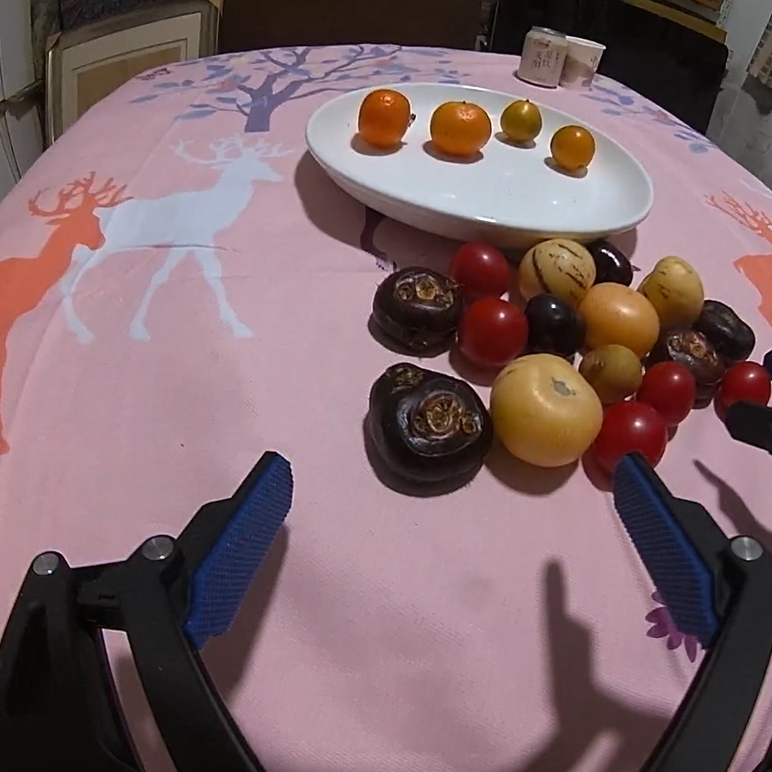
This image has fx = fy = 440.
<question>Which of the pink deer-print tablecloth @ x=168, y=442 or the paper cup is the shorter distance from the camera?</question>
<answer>The pink deer-print tablecloth</answer>
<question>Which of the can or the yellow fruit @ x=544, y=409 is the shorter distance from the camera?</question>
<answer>The yellow fruit</answer>
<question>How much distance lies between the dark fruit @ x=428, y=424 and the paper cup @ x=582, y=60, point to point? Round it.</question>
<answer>66 centimeters</answer>
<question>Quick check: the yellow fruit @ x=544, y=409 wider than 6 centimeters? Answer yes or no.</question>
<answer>No</answer>
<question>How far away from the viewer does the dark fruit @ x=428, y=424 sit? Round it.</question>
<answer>15 centimeters</answer>
